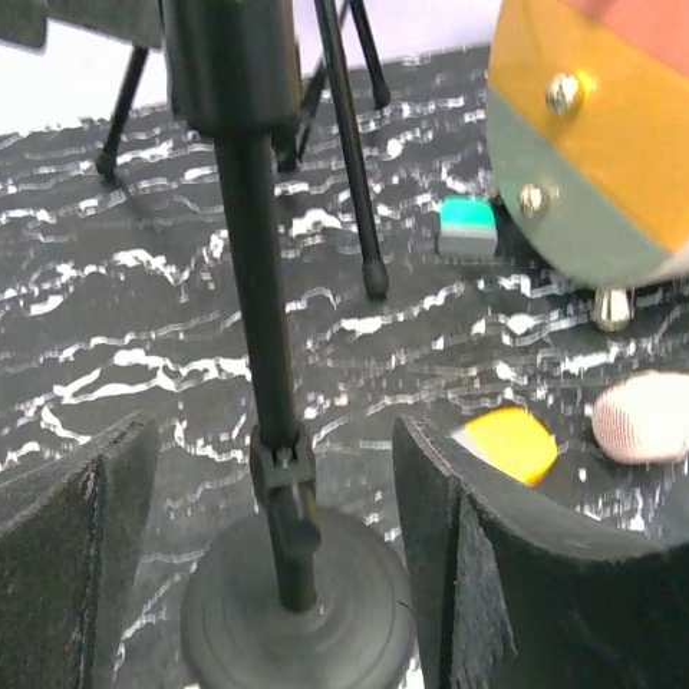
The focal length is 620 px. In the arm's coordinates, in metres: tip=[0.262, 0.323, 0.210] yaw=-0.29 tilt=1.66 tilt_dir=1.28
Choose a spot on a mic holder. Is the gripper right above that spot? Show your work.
Mic holder: at (297, 620)
Where the gripper would land: (292, 682)
Error right in the picture: about 0.003 m
Error up in the picture: about 0.028 m
Picture right, in the arm's axes = (cos(yaw), sin(yaw)) = (cos(-0.29), sin(-0.29)) = (0.958, -0.286)
Picture up, in the arm's axes = (-sin(yaw), cos(yaw)) = (0.286, 0.958)
Move = error right * picture right + error up * picture up = 0.003 * (0.958, -0.286) + 0.028 * (0.286, 0.958) = (0.011, 0.026) m
Goal = tip + move = (0.262, 0.323) + (0.011, 0.026) = (0.273, 0.349) m
Distance to move = sqrt(0.011^2 + 0.026^2) = 0.028 m
Lined up (within 0.02 m)? 0.028 >= 0.02, so no
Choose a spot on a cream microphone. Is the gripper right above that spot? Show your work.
Cream microphone: at (661, 412)
Where the gripper would land: (292, 682)
Error right in the picture: about 0.198 m
Error up in the picture: about 0.116 m
Picture right, in the arm's axes = (cos(yaw), sin(yaw)) = (cos(-0.29), sin(-0.29)) = (0.958, -0.286)
Picture up, in the arm's axes = (-sin(yaw), cos(yaw)) = (0.286, 0.958)
Move = error right * picture right + error up * picture up = 0.198 * (0.958, -0.286) + 0.116 * (0.286, 0.958) = (0.223, 0.055) m
Goal = tip + move = (0.262, 0.323) + (0.223, 0.055) = (0.485, 0.378) m
Distance to move = sqrt(0.223^2 + 0.055^2) = 0.230 m
Lined up (within 0.02 m)? 0.230 >= 0.02, so no
